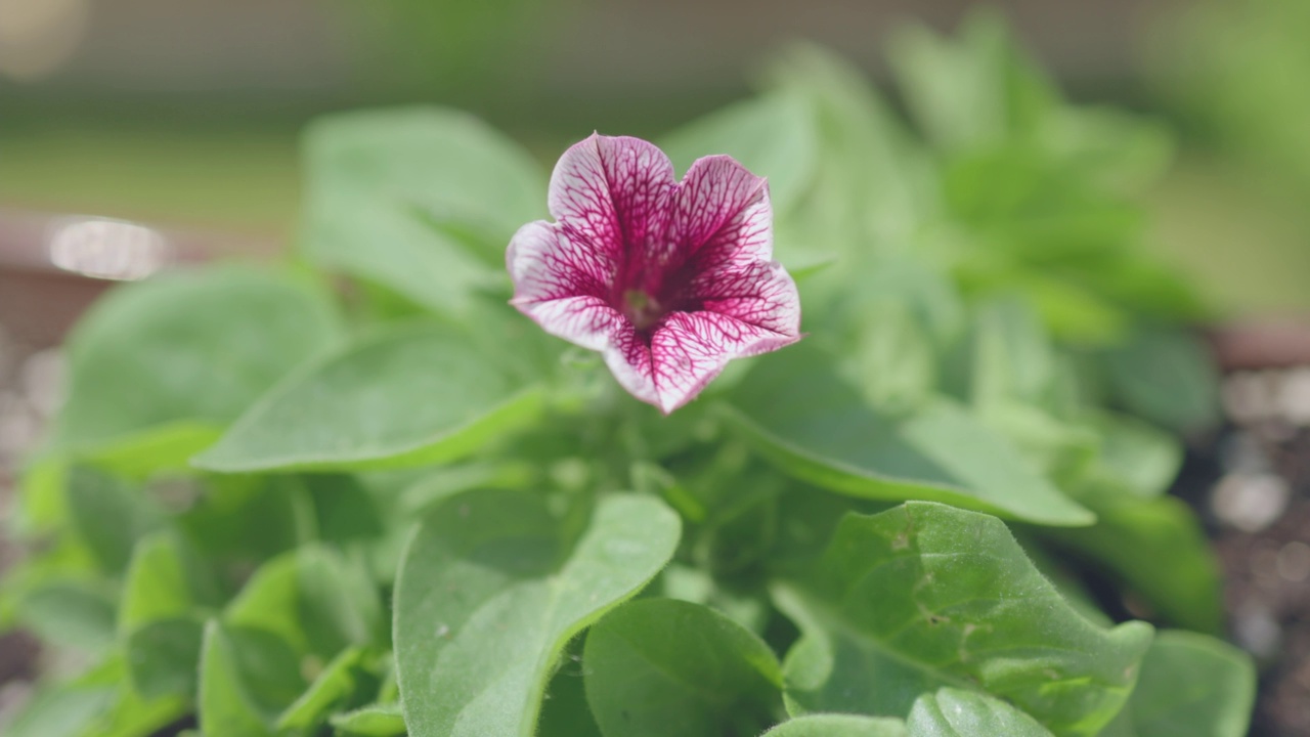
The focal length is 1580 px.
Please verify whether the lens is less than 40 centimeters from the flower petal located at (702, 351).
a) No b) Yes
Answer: b
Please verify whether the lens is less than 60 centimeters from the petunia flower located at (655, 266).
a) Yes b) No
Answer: a
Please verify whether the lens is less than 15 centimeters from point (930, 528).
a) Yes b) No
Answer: b
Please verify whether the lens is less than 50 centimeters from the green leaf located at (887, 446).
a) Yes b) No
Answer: a
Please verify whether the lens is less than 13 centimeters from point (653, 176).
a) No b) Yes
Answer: a
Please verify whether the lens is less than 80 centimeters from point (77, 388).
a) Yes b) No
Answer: a
